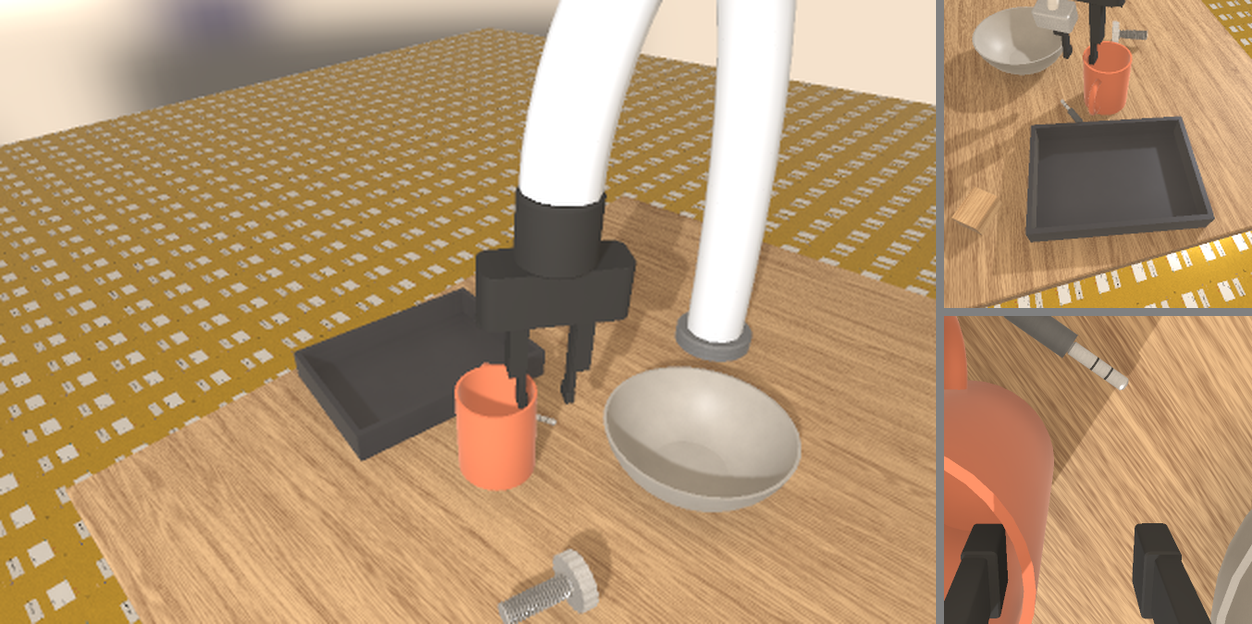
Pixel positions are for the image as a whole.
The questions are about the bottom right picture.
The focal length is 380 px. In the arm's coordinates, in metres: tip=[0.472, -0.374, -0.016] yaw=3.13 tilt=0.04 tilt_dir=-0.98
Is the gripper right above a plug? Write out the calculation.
Plug: at (1053, 335)
Where the gripper would land: (1071, 463)
Offset right in the image ≈ -0.007 m
Offset up in the image ≈ 0.061 m
Image right, in the arm's axes = (cos(yaw), sin(yaw)) = (cos(3.13), sin(3.13)) = (-1.000, 0.012)
Image up, in the arm's axes = (-sin(yaw), cos(yaw)) = (-0.012, -1.000)
Move = offset right × image right + offset up × image up = -0.007 × (-1.000, 0.012) + 0.061 × (-0.012, -1.000) = (0.006, -0.061) m
Target = tip + move = (0.472, -0.374) + (0.006, -0.061) = (0.478, -0.435) m
Length of the move = √(0.006² + (-0.061)²) = 0.061 m
Lined up (within 0.02 m)? 0.061 ≥ 0.02, so no
